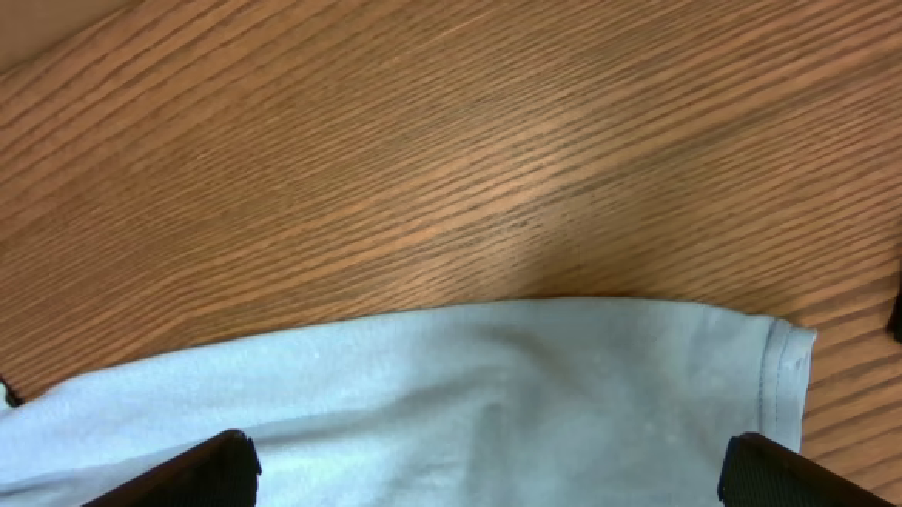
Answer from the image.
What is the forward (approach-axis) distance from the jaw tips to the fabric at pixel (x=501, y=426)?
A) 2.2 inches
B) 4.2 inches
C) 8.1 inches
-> B)
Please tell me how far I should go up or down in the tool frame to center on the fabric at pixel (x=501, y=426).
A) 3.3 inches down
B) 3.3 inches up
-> A)
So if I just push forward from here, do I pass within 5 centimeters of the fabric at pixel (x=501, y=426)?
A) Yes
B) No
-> B)
